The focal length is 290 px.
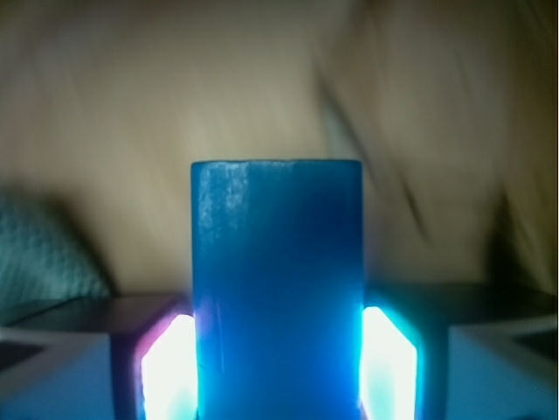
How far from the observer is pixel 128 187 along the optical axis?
0.255 feet

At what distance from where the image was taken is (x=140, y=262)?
0.079 m

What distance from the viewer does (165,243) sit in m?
0.078

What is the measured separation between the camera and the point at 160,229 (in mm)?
78
